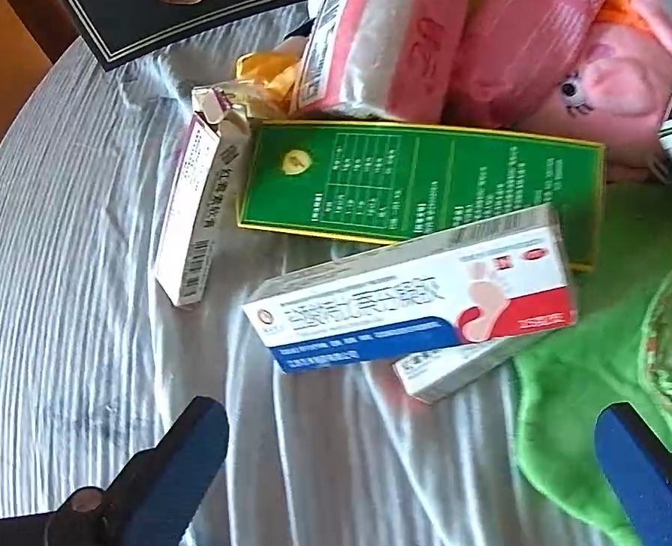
**Question:** depth of point 365,396
**Answer:** around 8.3 inches

**Question:** Camera-to-point 464,167 range?
**Answer:** around 7.0 inches

**Question:** Say how much deeper point 199,103 sits than point 135,476.
**Answer:** around 5.0 inches

**Question:** Say the depth of point 242,166.
**Answer:** around 8.2 inches

**Question:** Tell me how far into the scene point 639,245 sits, measured from the camera.
**Answer:** around 7.8 inches

**Question:** depth of point 59,211
**Answer:** around 12.7 inches

**Question:** Judging from the image, how far is point 639,245 from point 135,476?
**Answer:** around 9.2 inches

